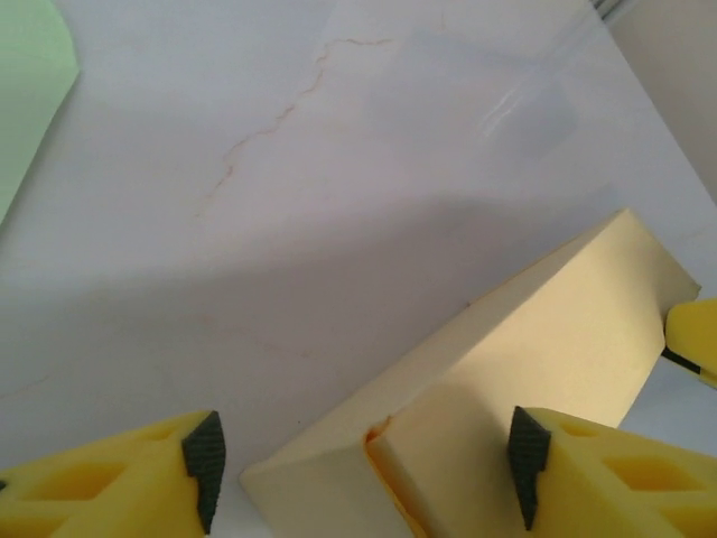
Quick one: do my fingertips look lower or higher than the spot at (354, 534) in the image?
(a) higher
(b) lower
(a) higher
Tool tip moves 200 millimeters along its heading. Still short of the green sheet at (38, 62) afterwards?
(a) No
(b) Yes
(a) No
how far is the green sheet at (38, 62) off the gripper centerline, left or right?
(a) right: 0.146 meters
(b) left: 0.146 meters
(b) left: 0.146 meters
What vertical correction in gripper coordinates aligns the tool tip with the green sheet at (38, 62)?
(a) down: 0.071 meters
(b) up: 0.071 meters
(b) up: 0.071 meters
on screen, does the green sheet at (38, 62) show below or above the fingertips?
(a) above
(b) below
(a) above
